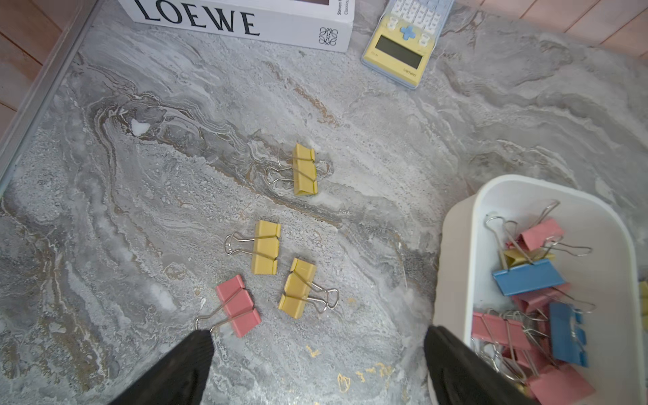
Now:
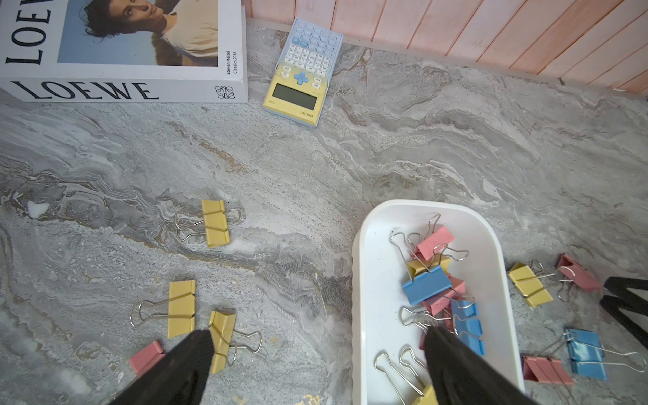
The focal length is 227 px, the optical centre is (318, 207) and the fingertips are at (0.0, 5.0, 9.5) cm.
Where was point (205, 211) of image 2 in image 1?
[299, 156]
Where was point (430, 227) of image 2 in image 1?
[541, 216]
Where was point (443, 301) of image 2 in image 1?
[544, 300]
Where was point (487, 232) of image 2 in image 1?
[620, 231]
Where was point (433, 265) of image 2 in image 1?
[537, 258]
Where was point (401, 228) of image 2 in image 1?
[499, 213]
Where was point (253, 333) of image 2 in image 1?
[331, 289]
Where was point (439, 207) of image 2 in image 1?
[565, 192]
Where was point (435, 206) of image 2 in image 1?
[561, 190]
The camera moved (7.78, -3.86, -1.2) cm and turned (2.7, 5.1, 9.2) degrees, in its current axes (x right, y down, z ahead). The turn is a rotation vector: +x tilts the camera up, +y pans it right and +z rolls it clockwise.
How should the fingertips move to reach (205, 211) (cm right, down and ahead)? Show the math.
Match in image 1: (299, 156)
Lens distortion: small
Corrected for the turn = (299, 156) rotated by (-2.7, -5.1, -9.2) degrees = (272, 172)
Shift in x = 272 - 205 = 67 px
Pixels from centre = 272 - 318 = -46 px
Depth = (focal length * move right - pixels from centre * move ahead) / shift = (227 * 7.78 - (-46) * (-1.2)) / 67 = (1766.06 - 55.2) / 67 = 1710.86 / 67 = 25.5 cm
Right of the camera = (x - centre x) * depth / focal length = (205 - 318) * 25.5 / 227 = -12.7 cm
Down from the camera = (y - centre y) * depth / focal length = (211 - 207) * 25.5 / 227 = 0.4 cm
Offset = (right, down, depth) - fingertips = (-12.7, 0.4, 25.5) - (0.0, 5.0, 9.5) = (-12.7, -4.6, 16.0) cm
Between the fingers? no
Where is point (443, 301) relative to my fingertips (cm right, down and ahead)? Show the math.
Match in image 1: (544, 300)
Lens distortion: small
Corrected for the turn = (544, 300) rotated by (-2.7, -5.1, -9.2) degrees = (522, 271)
Shift in x = 522 - 443 = 79 px
Pixels from centre = 522 - 318 = 204 px
Depth = (focal length * move right - pixels from centre * move ahead) / shift = (227 * 7.78 - 204 * (-1.2)) / 79 = (1766.06 - (-244.8)) / 79 = 2010.86 / 79 = 25.5 cm
Right of the camera ≈ 14.1 cm
Down from the camera ≈ 9.9 cm
Offset = (right, down, depth) - fingertips = (14.1, 9.9, 25.5) - (0.0, 5.0, 9.5) = (14.1, 4.9, 16.0) cm
Between the fingers? no
